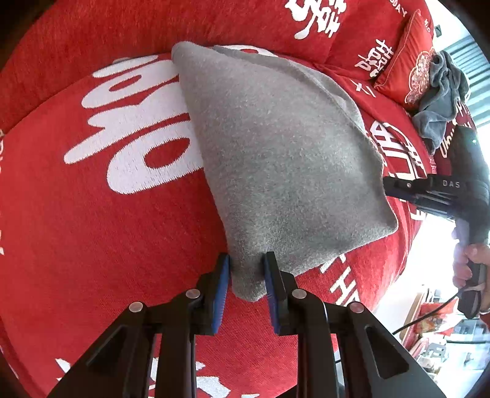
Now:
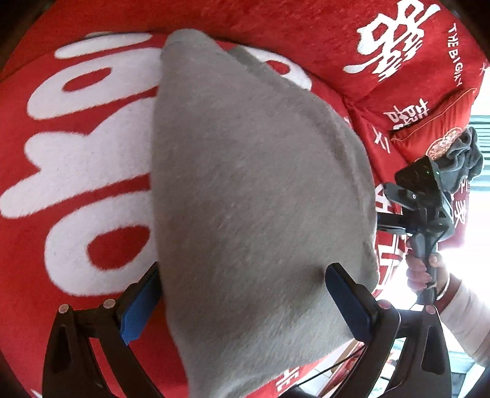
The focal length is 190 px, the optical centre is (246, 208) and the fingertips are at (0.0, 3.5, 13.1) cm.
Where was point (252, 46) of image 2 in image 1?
[226, 44]
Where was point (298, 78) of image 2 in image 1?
[266, 56]
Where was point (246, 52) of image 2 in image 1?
[224, 48]
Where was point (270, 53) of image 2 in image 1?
[240, 45]
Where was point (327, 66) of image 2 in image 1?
[282, 40]
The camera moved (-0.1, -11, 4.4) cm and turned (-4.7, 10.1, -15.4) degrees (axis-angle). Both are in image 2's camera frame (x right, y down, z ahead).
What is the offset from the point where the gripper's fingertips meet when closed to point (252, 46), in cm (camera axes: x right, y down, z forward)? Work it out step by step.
Match in image 1: (226, 44)
Lens distortion: too large to triangulate
Depth ≈ 15.4 cm
Right of the camera ≈ 0.7 cm
Down from the camera ≈ -18.1 cm
From the fingertips = (right, down, depth) - fingertips = (0.7, -18.1, 15.4) - (0.0, 3.5, 13.1) = (0.7, -21.6, 2.3) cm
Is that point where the fingertips would close? no
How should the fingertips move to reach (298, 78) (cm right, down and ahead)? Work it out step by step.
Match in image 1: (266, 56)
Lens distortion: too large to triangulate
Depth ≈ 19.9 cm
Right of the camera ≈ 6.8 cm
Down from the camera ≈ -17.0 cm
From the fingertips = (right, down, depth) - fingertips = (6.8, -17.0, 19.9) - (0.0, 3.5, 13.1) = (6.8, -20.5, 6.8) cm
Is that point where the fingertips would close? no
